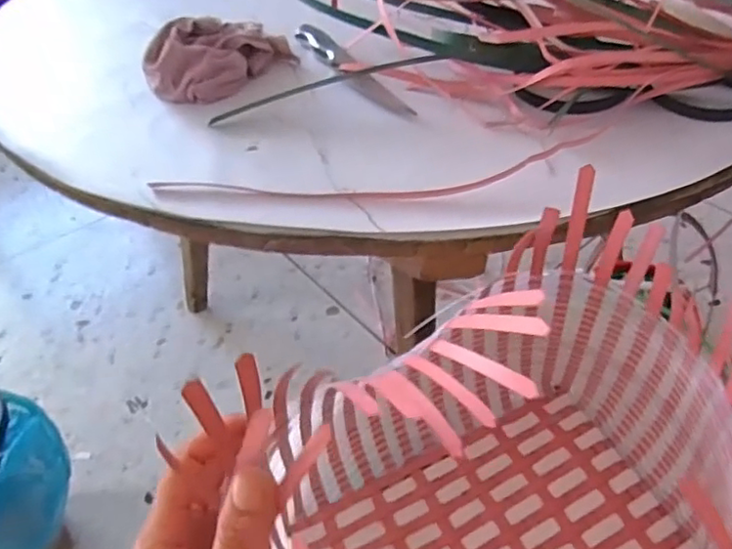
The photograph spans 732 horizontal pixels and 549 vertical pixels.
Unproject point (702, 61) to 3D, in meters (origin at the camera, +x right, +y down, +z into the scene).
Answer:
(0.323, -0.205, 0.530)

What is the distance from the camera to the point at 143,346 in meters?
1.240

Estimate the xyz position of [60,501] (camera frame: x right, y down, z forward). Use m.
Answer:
(-0.391, 0.294, 0.859)

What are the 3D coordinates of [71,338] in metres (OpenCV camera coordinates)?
(-0.569, 0.123, 1.282)

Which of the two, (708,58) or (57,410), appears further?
(57,410)

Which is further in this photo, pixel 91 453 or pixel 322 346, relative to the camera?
pixel 322 346

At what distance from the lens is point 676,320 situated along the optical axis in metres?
0.351

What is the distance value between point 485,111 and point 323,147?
16.4 centimetres

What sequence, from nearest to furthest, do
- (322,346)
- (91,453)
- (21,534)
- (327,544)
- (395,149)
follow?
(327,544)
(395,149)
(21,534)
(91,453)
(322,346)

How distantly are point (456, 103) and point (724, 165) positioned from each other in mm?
261

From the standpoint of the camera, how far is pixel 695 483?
406 mm

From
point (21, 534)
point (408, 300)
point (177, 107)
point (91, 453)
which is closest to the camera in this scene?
point (177, 107)

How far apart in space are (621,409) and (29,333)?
1203 millimetres

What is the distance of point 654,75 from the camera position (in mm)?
535

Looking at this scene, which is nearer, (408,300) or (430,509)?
(430,509)

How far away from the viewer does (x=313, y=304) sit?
4.185 feet

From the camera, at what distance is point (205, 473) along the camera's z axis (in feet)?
1.096

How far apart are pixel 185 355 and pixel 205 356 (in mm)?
39

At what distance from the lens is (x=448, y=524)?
478 millimetres

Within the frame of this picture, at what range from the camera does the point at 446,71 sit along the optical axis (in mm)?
637

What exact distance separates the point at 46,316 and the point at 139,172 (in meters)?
0.911

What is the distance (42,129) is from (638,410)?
1.930 feet

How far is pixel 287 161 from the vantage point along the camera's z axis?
550 millimetres
